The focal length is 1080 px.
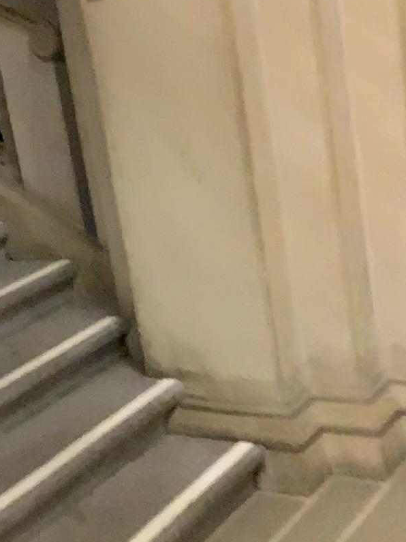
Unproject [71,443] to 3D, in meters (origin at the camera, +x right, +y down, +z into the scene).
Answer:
(-0.38, 0.50, 3.15)

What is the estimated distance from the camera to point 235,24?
3.17m

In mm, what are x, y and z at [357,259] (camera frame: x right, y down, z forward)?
(484, -35, 3425)

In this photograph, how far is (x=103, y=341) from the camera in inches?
150

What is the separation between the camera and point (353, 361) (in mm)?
3520

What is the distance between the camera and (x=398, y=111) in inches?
130

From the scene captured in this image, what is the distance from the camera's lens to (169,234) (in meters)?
3.46

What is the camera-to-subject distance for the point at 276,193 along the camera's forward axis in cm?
331

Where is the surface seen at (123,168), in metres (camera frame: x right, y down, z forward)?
(-0.26, -0.33, 3.47)

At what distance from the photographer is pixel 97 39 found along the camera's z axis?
3398 millimetres

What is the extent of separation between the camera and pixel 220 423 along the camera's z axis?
3543mm

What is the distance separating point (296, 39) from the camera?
3240 mm
